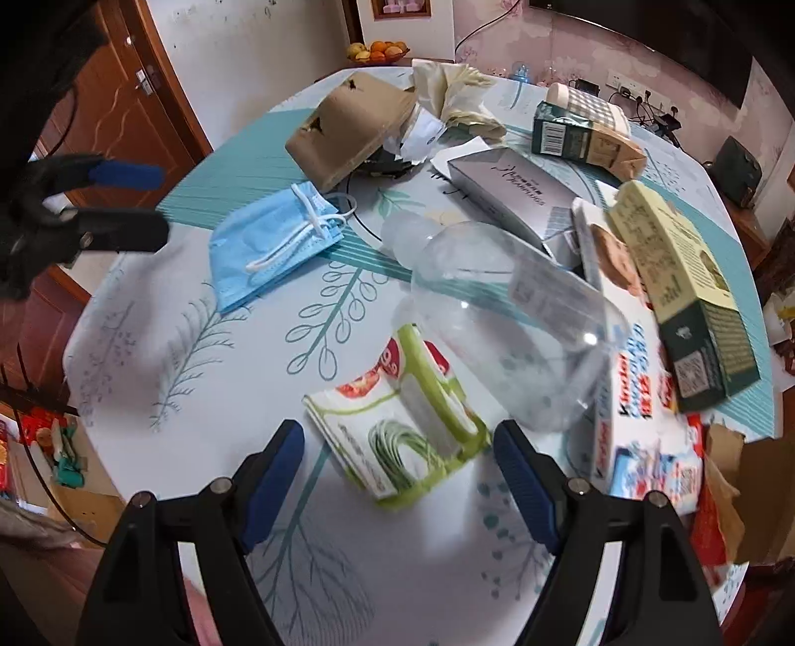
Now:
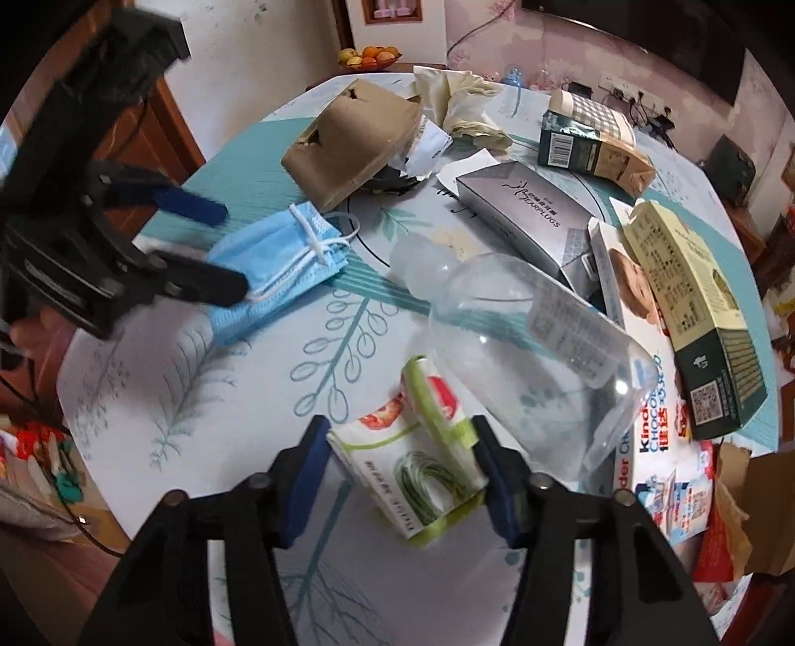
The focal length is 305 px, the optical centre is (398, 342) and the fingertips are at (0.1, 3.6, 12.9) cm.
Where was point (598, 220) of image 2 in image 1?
[583, 201]
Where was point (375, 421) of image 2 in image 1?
[352, 390]
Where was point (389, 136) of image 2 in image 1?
[383, 122]
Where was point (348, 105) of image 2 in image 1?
[347, 94]
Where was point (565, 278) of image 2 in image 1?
[546, 250]
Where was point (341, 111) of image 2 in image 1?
[340, 99]
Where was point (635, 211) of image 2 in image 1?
[620, 192]
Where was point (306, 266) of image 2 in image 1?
[304, 238]
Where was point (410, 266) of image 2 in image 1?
[398, 237]
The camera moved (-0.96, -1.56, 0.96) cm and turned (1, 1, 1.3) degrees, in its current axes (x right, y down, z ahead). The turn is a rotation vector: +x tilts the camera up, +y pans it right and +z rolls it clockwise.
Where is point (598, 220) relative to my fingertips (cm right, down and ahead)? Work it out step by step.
In image 1: (583, 201)
Lens distortion: too large to triangulate
Estimated depth ~ 14.9 cm
Right of the camera ~ 12.5 cm
Down from the camera ~ -7.6 cm
Offset = (right, down, depth) - fingertips = (12.5, -7.6, 14.9) - (0.1, 3.6, 12.9) = (12.4, -11.2, 2.0) cm
Would closing now pinch that exact spot? no
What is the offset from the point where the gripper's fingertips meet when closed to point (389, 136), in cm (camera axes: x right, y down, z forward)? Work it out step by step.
In image 1: (383, 122)
Lens distortion: too large to triangulate
Estimated depth ~ 14.1 cm
Right of the camera ~ -0.5 cm
Down from the camera ~ -11.5 cm
Offset = (right, down, depth) - fingertips = (-0.5, -11.5, 14.1) - (0.1, 3.6, 12.9) = (-0.6, -15.1, 1.2) cm
Would closing now pinch that exact spot? no
